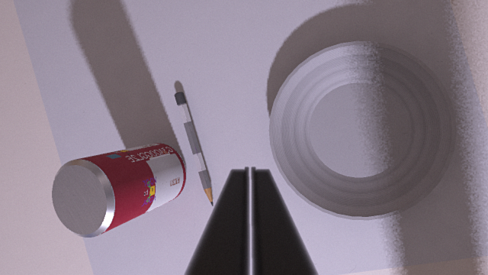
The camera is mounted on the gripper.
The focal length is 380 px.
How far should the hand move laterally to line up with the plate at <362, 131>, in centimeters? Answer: right by 10.2
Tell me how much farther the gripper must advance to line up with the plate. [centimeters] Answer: 21.4
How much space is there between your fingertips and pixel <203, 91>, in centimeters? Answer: 29.9
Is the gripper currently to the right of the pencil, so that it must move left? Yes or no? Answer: yes
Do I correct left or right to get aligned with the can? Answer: left
